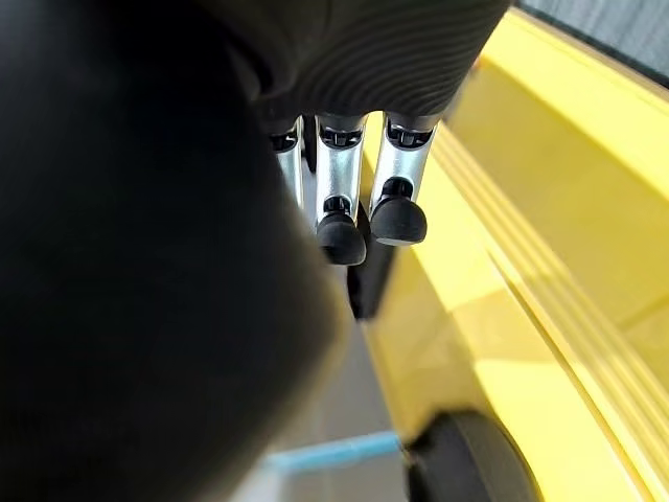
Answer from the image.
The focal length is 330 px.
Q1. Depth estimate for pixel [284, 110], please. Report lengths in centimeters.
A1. About 8.1 centimeters

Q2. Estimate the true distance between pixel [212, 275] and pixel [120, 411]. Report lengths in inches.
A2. About 0.8 inches

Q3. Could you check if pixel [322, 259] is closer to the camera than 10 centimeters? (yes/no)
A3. Yes

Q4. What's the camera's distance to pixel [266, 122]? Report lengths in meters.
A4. About 0.089 meters

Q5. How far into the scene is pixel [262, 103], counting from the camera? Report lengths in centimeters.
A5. About 7.7 centimeters

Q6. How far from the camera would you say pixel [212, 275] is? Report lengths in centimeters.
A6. About 5.0 centimeters

